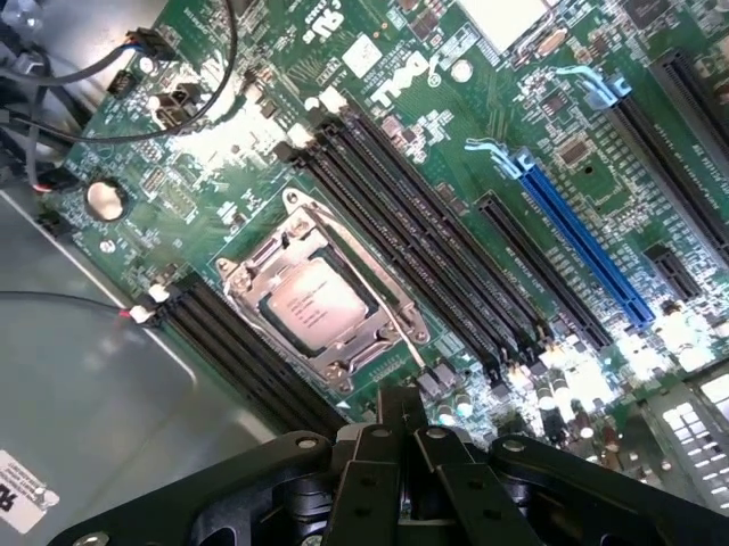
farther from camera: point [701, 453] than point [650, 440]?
No
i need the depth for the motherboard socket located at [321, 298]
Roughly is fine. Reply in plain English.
Approximately 23 cm.
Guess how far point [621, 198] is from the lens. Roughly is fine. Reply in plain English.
Point [621, 198] sits about 19 cm away.
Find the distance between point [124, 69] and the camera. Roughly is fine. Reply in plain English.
Looks like 21 cm.
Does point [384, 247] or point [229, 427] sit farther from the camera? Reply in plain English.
That would be point [229, 427].
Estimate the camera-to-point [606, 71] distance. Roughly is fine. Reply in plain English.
Roughly 17 cm.
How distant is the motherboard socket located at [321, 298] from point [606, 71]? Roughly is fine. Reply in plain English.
Straight line: 16 cm.
